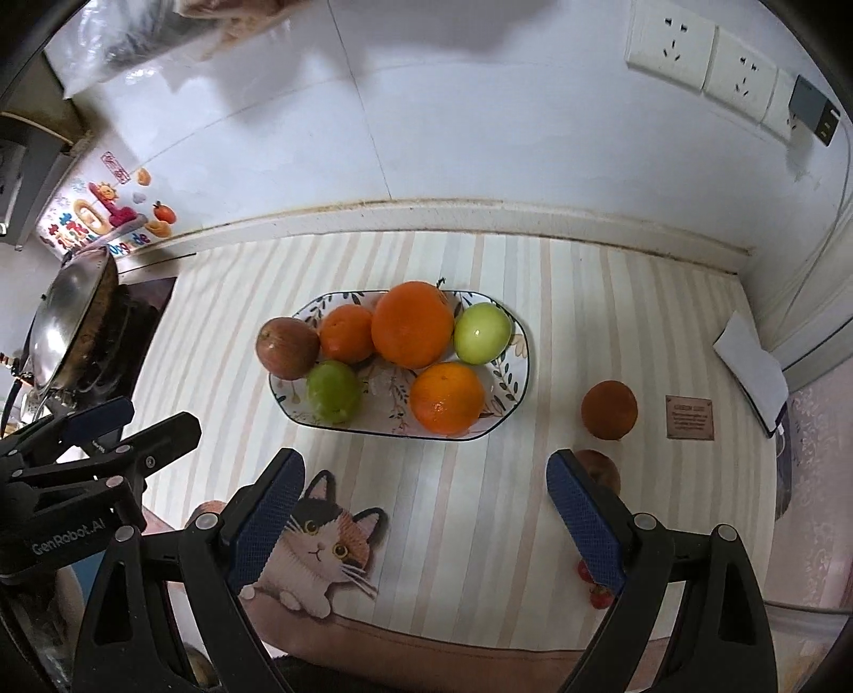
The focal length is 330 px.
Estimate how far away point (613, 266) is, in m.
0.36
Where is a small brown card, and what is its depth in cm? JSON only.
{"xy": [689, 419], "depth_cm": 27.2}
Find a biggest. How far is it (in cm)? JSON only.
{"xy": [411, 325], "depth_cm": 28.1}
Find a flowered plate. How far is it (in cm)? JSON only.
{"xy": [507, 394], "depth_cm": 30.1}
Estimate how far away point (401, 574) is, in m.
0.26
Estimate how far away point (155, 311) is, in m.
0.47
